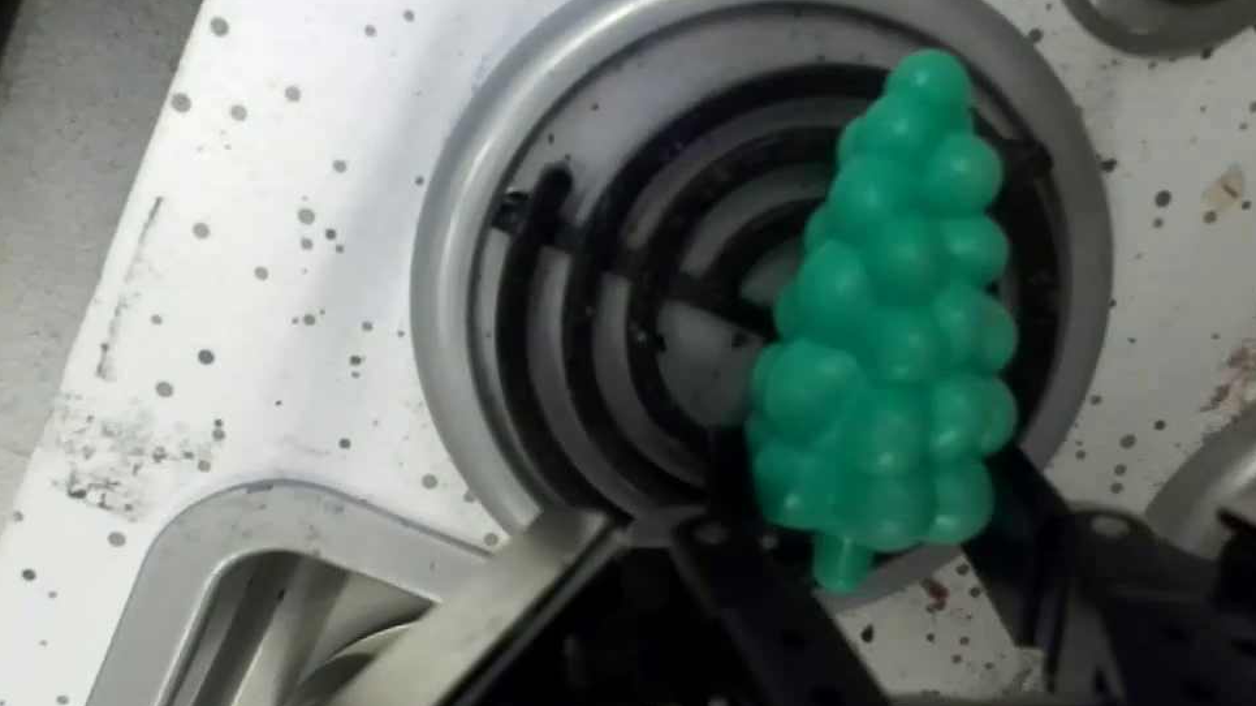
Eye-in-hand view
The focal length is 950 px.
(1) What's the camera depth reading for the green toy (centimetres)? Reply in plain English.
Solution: The camera is 14.5 cm from the green toy.
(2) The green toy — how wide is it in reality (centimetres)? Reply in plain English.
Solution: 3.8 cm or so.
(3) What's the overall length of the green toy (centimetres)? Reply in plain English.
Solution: It's about 7.4 cm long.
